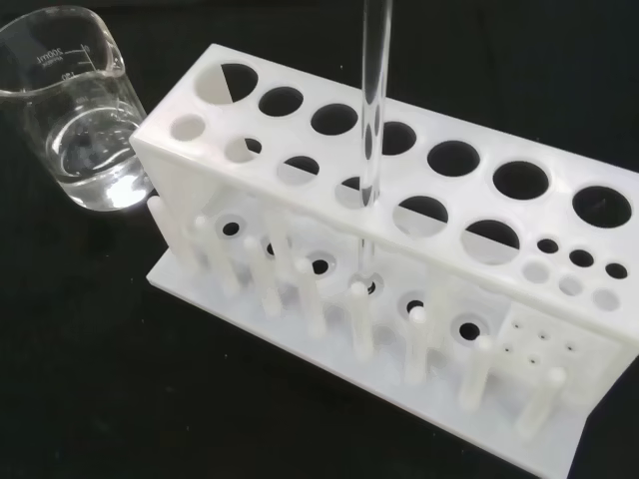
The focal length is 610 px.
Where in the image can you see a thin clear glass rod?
(371, 151)

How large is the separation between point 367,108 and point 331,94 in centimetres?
8.4

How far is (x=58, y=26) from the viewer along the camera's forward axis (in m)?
0.334

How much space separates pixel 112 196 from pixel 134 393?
12.1cm

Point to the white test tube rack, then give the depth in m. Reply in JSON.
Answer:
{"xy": [399, 248], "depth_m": 0.236}

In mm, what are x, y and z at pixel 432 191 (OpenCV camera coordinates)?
(45, -20, 246)

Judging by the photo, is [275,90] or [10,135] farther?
[10,135]

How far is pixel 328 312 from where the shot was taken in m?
0.314

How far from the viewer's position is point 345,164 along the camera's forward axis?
25.9 cm

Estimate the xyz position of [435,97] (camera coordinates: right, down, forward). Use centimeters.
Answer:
(7.4, -9.3, 39.7)

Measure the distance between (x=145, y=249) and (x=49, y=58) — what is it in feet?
0.391

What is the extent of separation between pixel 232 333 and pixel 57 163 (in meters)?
0.136

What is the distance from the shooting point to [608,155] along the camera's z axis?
360 mm

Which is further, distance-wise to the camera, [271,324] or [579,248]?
[271,324]

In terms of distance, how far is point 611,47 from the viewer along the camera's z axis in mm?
407

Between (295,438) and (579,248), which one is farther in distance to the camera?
(295,438)

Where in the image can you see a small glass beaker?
(70, 110)

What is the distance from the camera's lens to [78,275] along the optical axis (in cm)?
34.8

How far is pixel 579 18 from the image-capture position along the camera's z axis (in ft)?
1.392

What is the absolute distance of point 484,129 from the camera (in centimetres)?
26.1
